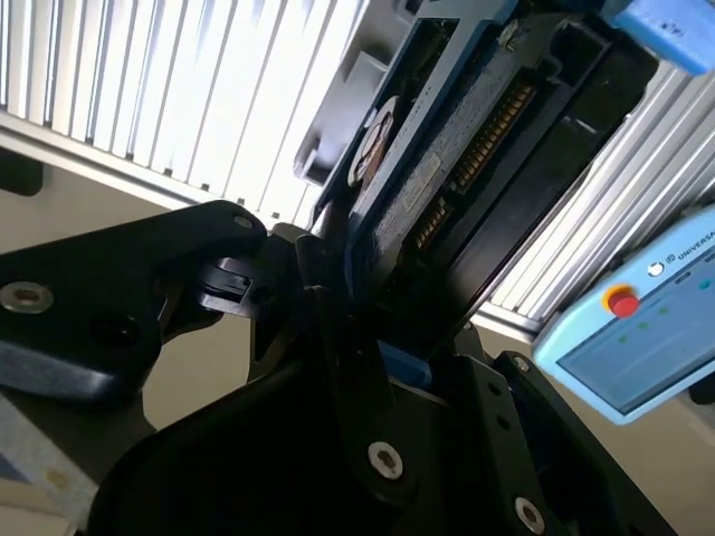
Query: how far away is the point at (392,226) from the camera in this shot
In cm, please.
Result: 11.7 centimetres
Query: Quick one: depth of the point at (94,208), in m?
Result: 1.341 metres
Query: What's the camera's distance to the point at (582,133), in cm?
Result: 8.7 centimetres
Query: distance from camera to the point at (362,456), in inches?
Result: 2.6 inches
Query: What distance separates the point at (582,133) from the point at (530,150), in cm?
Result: 1.0 centimetres
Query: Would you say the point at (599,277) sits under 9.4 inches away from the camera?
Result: No
